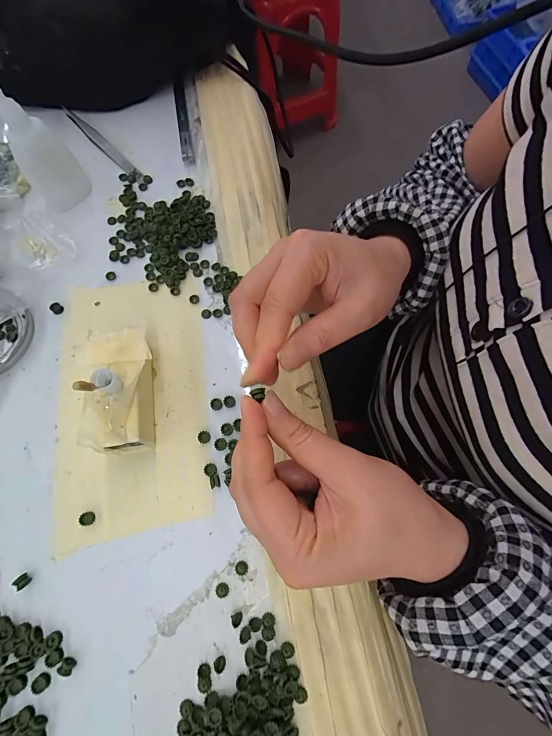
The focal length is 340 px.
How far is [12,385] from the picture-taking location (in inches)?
10.20

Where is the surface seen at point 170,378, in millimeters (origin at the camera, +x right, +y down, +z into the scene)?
(-81, 8, 261)

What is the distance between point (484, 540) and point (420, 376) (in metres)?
0.157

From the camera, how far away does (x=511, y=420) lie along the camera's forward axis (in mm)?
182

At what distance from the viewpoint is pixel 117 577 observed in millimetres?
218

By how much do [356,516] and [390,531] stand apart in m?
0.016

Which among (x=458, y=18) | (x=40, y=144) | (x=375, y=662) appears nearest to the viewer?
(x=375, y=662)

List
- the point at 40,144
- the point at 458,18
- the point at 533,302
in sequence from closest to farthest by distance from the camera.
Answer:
the point at 533,302 < the point at 40,144 < the point at 458,18

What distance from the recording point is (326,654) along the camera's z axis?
0.650 ft

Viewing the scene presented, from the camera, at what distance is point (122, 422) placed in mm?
215

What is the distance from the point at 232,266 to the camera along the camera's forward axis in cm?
29.1

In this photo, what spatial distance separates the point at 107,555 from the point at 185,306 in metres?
0.187

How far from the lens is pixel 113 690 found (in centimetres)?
19.9

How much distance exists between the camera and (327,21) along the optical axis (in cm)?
115.8

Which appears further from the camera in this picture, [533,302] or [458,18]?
[458,18]

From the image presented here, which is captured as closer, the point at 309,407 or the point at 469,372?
the point at 469,372

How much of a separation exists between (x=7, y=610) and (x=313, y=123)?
5.508 feet

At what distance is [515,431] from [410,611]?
0.349 feet

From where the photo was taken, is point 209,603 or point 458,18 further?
point 458,18

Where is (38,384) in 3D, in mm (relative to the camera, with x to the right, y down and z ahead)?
(-182, 12, 260)

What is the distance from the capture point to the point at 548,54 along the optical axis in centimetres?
21.0

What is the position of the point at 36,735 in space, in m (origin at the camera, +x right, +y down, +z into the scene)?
(-0.134, 0.205, 0.189)

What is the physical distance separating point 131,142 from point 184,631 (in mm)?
422
